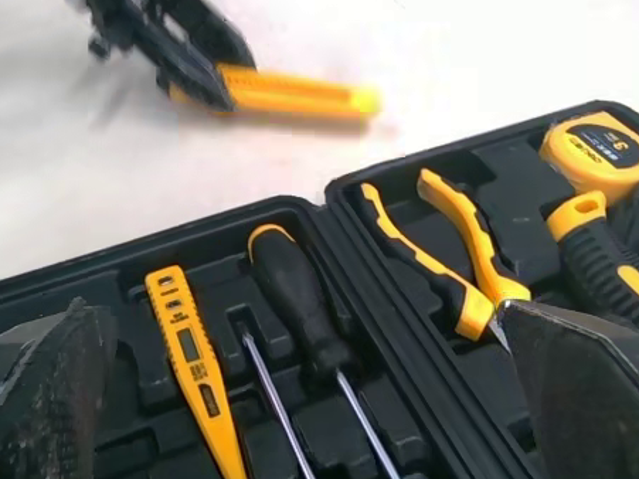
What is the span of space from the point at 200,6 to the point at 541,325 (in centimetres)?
32.4

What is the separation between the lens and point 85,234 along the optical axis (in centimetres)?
29.4

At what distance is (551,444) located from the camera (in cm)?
8.5

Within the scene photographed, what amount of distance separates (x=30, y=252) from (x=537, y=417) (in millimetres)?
273

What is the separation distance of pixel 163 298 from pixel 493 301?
0.144 m

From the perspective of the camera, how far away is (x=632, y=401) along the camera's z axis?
2.64 inches

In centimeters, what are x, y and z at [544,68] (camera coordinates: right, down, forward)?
(15.8, -12.0, 41.2)

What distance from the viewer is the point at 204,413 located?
206 mm

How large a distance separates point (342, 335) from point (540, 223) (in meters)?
0.121

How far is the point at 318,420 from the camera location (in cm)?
20.8

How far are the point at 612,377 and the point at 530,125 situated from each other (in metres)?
0.283

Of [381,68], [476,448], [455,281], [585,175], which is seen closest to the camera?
[476,448]

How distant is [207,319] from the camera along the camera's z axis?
9.29 inches

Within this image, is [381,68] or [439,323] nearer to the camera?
[439,323]

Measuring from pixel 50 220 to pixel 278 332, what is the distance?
0.159 metres

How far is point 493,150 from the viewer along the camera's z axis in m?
0.318

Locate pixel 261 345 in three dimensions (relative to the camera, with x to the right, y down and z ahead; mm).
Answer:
(-25, 45, 230)

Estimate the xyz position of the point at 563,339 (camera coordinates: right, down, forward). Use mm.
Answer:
(35, 15, 83)

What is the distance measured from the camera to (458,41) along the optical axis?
436 mm

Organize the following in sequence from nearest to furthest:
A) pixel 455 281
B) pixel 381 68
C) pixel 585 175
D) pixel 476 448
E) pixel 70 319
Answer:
pixel 70 319 < pixel 476 448 < pixel 455 281 < pixel 585 175 < pixel 381 68

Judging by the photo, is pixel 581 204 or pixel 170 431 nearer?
pixel 170 431

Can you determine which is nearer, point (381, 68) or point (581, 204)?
point (581, 204)

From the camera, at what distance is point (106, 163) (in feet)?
1.094
